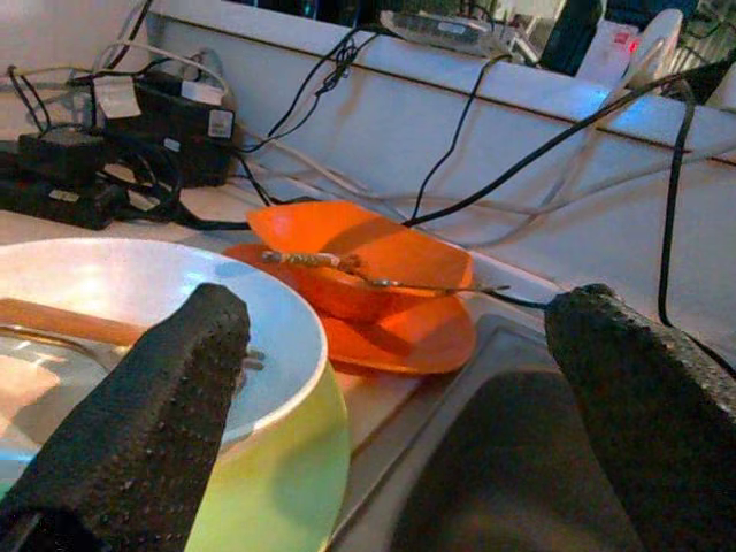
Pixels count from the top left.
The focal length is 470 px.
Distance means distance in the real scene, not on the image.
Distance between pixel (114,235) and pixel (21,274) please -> The vector from pixel (114,235) to pixel (21,274) has a length of 220 millimeters.
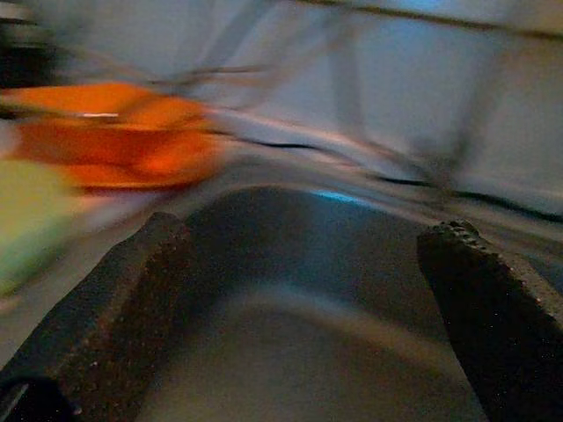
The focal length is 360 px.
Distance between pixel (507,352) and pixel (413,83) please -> The vector from pixel (507,352) to pixel (413,83) has a length of 386 millimeters.
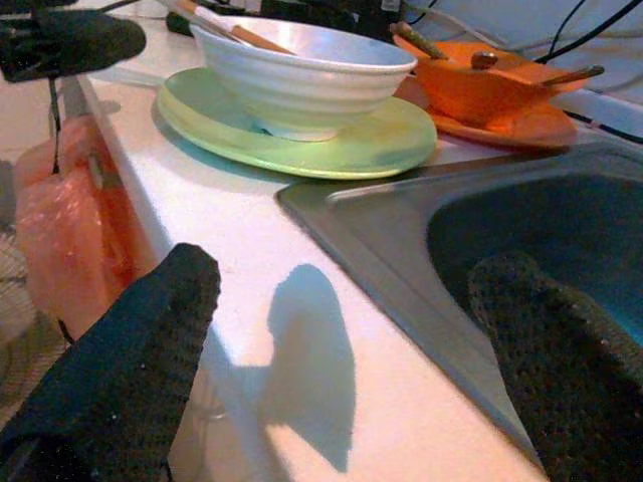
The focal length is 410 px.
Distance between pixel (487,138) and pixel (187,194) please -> The vector from pixel (487,138) to pixel (187,194) has a length of 261 millimeters.
